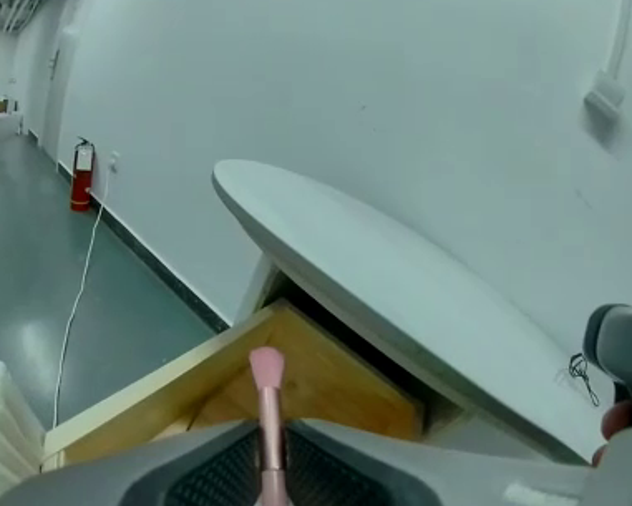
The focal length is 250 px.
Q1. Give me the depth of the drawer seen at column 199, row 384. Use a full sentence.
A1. Measured from the camera, the drawer seen at column 199, row 384 is 8.5 inches away.

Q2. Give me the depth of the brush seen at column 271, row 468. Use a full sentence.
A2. Measured from the camera, the brush seen at column 271, row 468 is 3.4 inches away.

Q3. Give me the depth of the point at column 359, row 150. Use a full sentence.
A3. Measured from the camera, the point at column 359, row 150 is 26.1 inches away.

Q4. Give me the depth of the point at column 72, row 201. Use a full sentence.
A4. Measured from the camera, the point at column 72, row 201 is 47.0 inches away.

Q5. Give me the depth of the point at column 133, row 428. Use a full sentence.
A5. Measured from the camera, the point at column 133, row 428 is 5.5 inches away.

